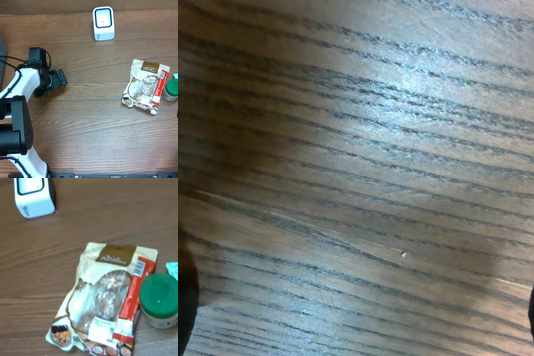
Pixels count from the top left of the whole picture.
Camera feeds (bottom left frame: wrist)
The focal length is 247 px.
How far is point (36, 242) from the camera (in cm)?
59.1
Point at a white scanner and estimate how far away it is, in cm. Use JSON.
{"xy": [33, 188], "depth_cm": 60.6}
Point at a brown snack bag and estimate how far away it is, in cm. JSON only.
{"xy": [101, 296], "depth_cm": 44.8}
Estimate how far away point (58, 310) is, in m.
0.477
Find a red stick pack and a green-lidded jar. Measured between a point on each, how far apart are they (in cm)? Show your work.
Red stick pack: pixel (127, 301), depth ≈ 41.9 cm
Green-lidded jar: pixel (161, 298), depth ≈ 36.3 cm
Gap across the image ≈ 4.9 cm
Depth gap = 41.9 - 36.3 = 5.6 cm
Straight-line distance = √(gap across the image² + depth gap²) = √(4.9² + 5.6²) = 7.4 cm
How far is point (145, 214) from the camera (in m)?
0.565
